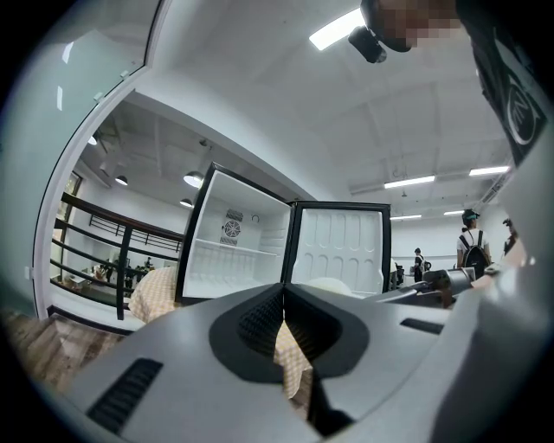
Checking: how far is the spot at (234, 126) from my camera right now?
Approximately 1.41 metres.
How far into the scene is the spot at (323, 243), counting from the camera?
Approximately 0.52 metres.
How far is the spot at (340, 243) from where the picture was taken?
Approximately 0.49 metres.
